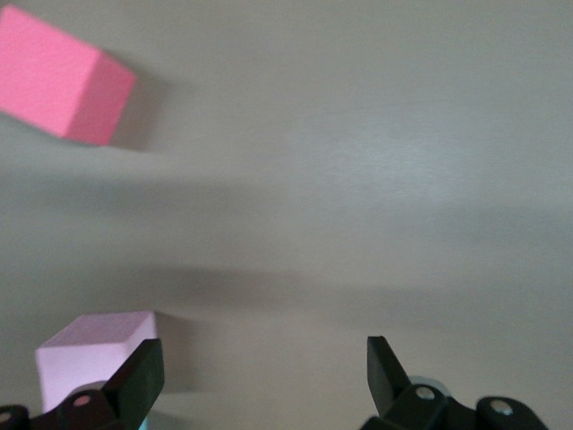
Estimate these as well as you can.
| Image up/down needed from the gripper's centerline for the pale pink block seen at (86, 353) | Down |
| the pale pink block seen at (86, 353) offset left or right of the jaws | Left: 12.5 centimeters |
| the pale pink block seen at (86, 353) approach depth from the gripper tips | 6.4 centimeters |
